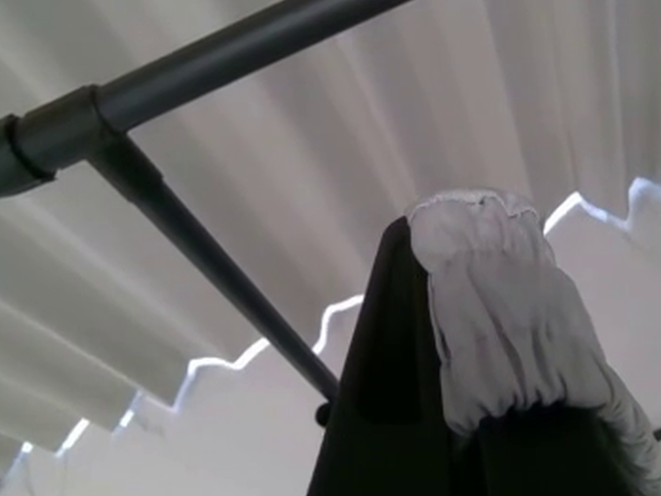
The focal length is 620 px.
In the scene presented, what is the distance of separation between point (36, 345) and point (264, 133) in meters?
0.727

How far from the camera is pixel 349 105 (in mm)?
1094

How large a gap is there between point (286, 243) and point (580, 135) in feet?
2.193

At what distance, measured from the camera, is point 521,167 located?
1282mm

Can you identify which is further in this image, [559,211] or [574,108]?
[559,211]

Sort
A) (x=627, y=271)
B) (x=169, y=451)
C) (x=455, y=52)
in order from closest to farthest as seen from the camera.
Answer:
1. (x=455, y=52)
2. (x=627, y=271)
3. (x=169, y=451)

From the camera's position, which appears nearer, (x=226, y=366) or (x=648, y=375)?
(x=648, y=375)

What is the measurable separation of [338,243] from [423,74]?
1.439 ft

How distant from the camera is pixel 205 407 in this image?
1.570 metres

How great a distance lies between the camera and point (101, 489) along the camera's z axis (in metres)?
1.551

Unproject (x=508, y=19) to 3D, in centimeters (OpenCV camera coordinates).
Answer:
(30.5, -39.0, 102.6)

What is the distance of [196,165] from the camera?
1137mm

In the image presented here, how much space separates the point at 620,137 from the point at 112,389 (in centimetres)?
132.9

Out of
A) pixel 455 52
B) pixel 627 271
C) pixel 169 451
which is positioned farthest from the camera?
pixel 169 451

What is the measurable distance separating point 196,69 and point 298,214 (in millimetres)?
1048

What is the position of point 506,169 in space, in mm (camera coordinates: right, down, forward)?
(380, -169, 1293)

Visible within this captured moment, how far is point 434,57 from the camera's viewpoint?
3.484 feet

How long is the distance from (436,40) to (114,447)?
1266mm

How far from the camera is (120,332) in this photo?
1430mm

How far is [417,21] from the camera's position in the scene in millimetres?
1003

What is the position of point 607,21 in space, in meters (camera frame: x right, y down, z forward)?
(0.480, -0.393, 1.025)

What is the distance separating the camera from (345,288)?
1.507 metres

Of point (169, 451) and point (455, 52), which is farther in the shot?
point (169, 451)
